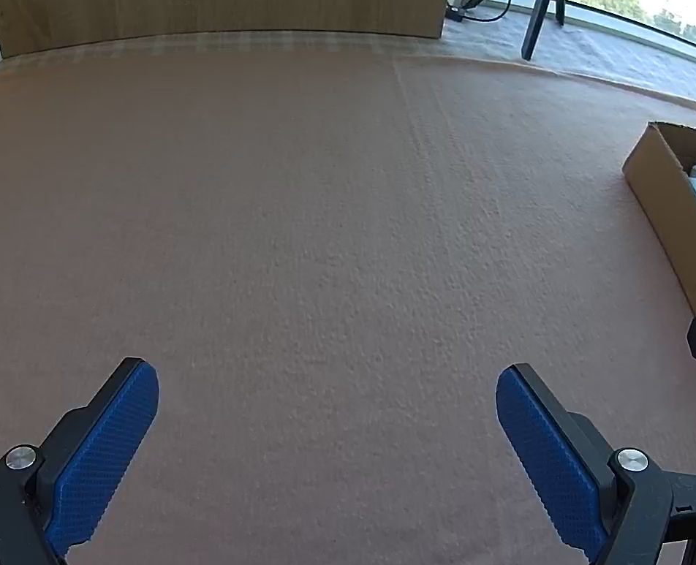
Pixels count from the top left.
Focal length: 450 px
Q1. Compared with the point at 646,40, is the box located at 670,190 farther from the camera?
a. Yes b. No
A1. b

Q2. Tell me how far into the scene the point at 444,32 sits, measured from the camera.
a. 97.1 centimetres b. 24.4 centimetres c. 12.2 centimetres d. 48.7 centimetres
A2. d

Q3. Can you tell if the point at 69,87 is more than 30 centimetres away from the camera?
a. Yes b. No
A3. a

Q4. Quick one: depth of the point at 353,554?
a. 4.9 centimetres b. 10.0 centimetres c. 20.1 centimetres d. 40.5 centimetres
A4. c

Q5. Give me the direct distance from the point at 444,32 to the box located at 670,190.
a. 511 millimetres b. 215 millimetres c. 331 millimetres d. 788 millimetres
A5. c

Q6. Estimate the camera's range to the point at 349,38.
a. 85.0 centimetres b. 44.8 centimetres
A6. b

